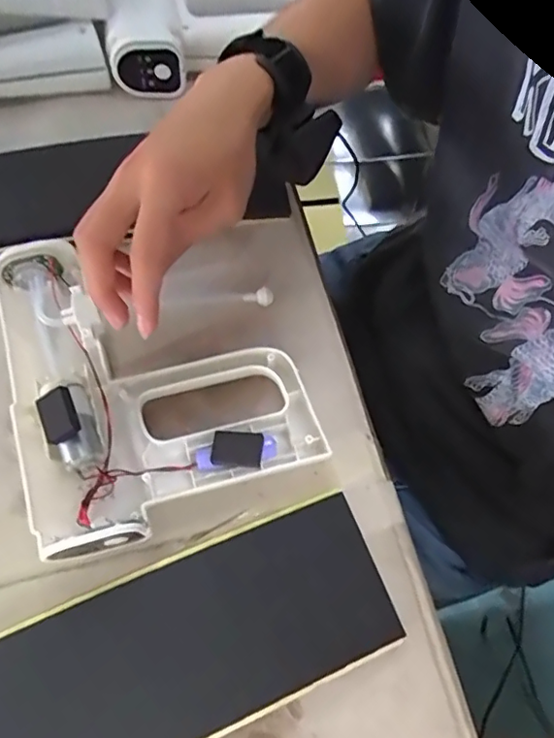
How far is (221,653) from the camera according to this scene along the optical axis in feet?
1.074

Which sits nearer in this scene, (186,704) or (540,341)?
(186,704)

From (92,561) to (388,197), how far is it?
1211 mm

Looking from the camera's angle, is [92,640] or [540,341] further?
[540,341]

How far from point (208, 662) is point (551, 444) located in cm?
28.1

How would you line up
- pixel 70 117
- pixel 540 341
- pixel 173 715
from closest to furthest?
pixel 173 715, pixel 540 341, pixel 70 117

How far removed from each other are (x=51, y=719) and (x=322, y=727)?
0.146m

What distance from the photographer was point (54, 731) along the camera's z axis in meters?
0.306

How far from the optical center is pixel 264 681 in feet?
1.060

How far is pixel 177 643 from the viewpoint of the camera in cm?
32.4

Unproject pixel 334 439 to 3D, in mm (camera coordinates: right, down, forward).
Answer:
(39, 48, 382)

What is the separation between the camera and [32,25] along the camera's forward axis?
0.457 meters

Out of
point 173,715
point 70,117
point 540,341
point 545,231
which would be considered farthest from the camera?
point 70,117

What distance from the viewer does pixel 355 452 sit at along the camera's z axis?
1.246 feet

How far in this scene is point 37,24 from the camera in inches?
17.97

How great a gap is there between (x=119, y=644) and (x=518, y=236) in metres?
0.361

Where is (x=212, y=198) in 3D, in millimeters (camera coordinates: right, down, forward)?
(-37, -99, 323)

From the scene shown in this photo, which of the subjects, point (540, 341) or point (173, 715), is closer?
point (173, 715)

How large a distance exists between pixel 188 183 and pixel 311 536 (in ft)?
0.738

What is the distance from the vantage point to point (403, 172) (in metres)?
1.314

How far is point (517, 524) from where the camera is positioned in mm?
470

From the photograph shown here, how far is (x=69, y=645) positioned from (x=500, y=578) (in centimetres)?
37.0

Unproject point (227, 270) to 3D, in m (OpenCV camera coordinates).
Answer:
(-0.038, -0.077, 0.431)
